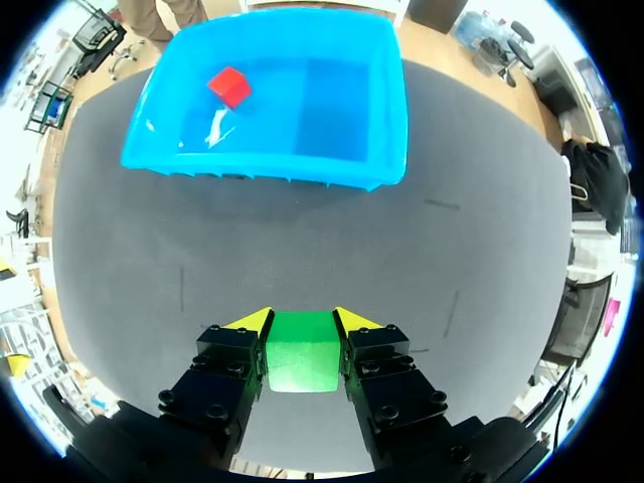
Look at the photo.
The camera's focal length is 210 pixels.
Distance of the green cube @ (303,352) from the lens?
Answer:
About 3.2in.
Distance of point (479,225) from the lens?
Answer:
About 7.2in.
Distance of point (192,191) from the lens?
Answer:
About 7.7in.
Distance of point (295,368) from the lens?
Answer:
About 3.1in.
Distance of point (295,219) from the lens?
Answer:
About 7.5in.
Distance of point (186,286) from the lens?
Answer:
About 7.8in.
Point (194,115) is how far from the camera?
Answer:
About 7.4in.
